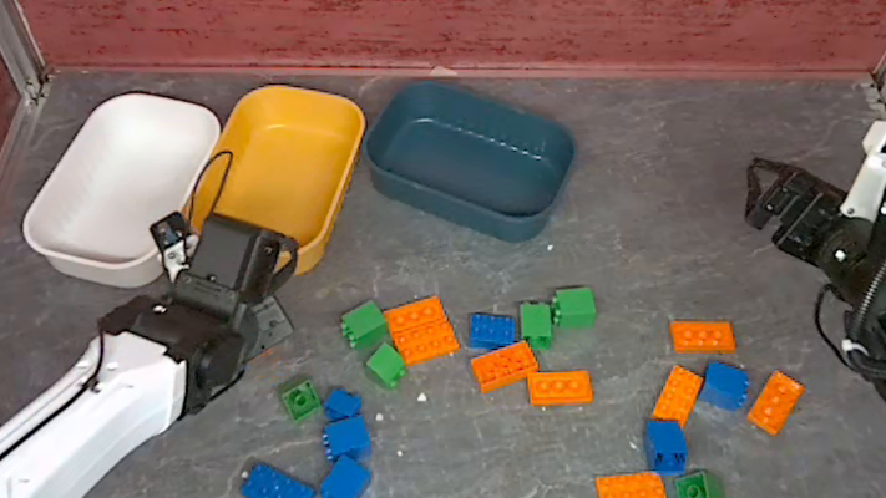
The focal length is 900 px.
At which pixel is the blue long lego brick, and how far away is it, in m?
(269, 488), 0.866 m
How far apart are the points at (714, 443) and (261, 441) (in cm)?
46.2
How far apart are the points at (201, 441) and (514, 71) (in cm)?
64.3
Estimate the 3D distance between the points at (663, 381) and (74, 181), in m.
0.720
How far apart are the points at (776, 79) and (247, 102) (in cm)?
72.2
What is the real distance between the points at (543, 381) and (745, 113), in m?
0.500
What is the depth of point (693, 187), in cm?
112.6
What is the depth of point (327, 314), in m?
0.989
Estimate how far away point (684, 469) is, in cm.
89.2
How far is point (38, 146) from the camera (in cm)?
116.7
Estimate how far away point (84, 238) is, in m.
1.067
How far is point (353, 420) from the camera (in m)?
0.913
